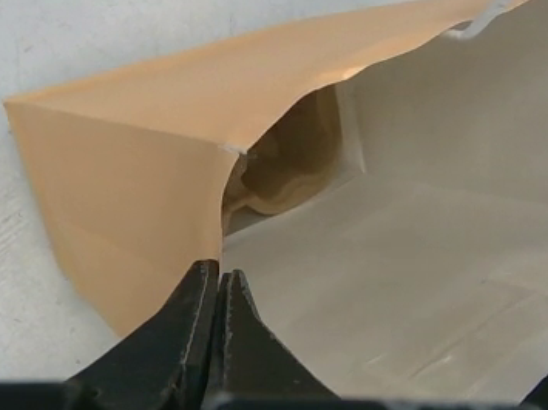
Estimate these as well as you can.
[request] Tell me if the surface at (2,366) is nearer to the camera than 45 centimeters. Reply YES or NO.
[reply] YES
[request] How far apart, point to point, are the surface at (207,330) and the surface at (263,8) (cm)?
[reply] approx. 41.9 centimeters
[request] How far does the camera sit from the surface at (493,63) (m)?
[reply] approx. 0.291 meters
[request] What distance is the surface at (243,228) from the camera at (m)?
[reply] approx. 0.386 meters
